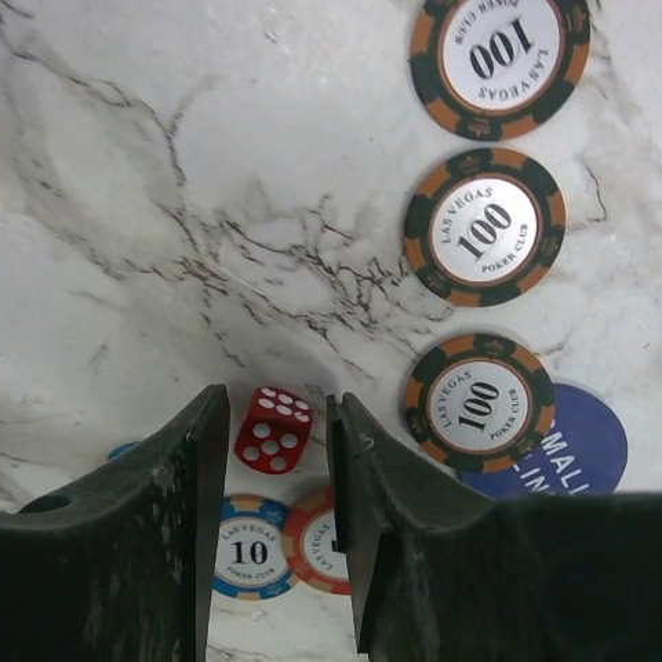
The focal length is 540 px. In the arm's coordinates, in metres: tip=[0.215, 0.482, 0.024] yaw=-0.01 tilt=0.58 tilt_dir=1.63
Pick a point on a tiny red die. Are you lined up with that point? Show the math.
Tiny red die: at (273, 430)
Spot straight below the gripper: (279, 405)
Error right in the image: about -0.001 m
Error up in the image: about -0.006 m
Image right, in the arm's axes = (cos(yaw), sin(yaw)) = (cos(-0.01), sin(-0.01)) = (1.000, -0.010)
Image up, in the arm's axes = (-sin(yaw), cos(yaw)) = (0.010, 1.000)
Move = error right * image right + error up * image up = -0.001 * (1.000, -0.010) + (-0.006) * (0.010, 1.000) = (-0.001, -0.006) m
Goal = tip + move = (0.215, 0.482) + (-0.001, -0.006) = (0.214, 0.476) m
Distance to move = sqrt((-0.001)^2 + (-0.006)^2) = 0.006 m
Lined up (within 0.02 m)? 0.006 < 0.02, so yes
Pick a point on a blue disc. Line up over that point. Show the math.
Blue disc: at (573, 448)
Spot straight below the gripper: (279, 405)
Error right in the image: about 0.084 m
Error up in the image: about -0.016 m
Image right, in the arm's axes = (cos(yaw), sin(yaw)) = (cos(-0.01), sin(-0.01)) = (1.000, -0.010)
Image up, in the arm's axes = (-sin(yaw), cos(yaw)) = (0.010, 1.000)
Move = error right * image right + error up * image up = 0.084 * (1.000, -0.010) + (-0.016) * (0.010, 1.000) = (0.084, -0.017) m
Goal = tip + move = (0.215, 0.482) + (0.084, -0.017) = (0.299, 0.465) m
Distance to move = sqrt(0.084^2 + (-0.017)^2) = 0.086 m
Lined up before moving (within 0.02 m)? 0.086 >= 0.02, so no
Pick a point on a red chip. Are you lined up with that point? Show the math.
Red chip: at (319, 538)
Spot straight below the gripper: (279, 405)
Error right in the image: about 0.010 m
Error up in the image: about -0.048 m
Image right, in the arm's axes = (cos(yaw), sin(yaw)) = (cos(-0.01), sin(-0.01)) = (1.000, -0.010)
Image up, in the arm's axes = (-sin(yaw), cos(yaw)) = (0.010, 1.000)
Move = error right * image right + error up * image up = 0.010 * (1.000, -0.010) + (-0.048) * (0.010, 1.000) = (0.010, -0.048) m
Goal = tip + move = (0.215, 0.482) + (0.010, -0.048) = (0.225, 0.434) m
Distance to move = sqrt(0.010^2 + (-0.048)^2) = 0.049 m
Lined up (within 0.02 m)? 0.049 >= 0.02, so no
